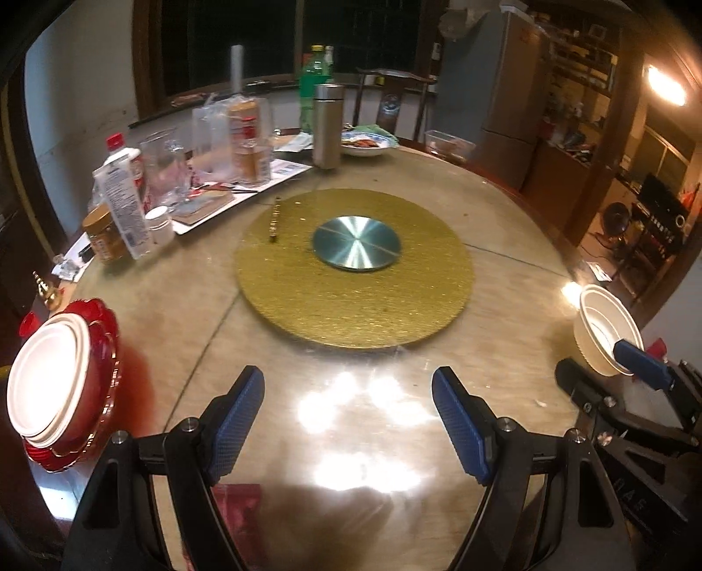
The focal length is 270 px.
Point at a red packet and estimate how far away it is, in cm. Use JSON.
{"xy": [239, 505], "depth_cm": 16.5}
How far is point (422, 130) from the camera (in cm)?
121.3
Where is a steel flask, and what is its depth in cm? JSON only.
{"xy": [327, 125], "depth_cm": 47.0}
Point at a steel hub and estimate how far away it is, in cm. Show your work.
Pixel: (356, 242)
Edge pixels: (312, 240), (401, 246)
Apparent size = √((401 − 312)² + (246 − 240)²) = 89 px
True size ≈ 12.3 cm
Distance from the camera = focal length × true size ÷ apparent size = 270 × 12.3 ÷ 89 = 37.3 cm
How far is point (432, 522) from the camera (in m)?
0.168
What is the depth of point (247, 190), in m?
0.448
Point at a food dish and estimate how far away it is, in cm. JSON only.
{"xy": [364, 145], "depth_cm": 62.6}
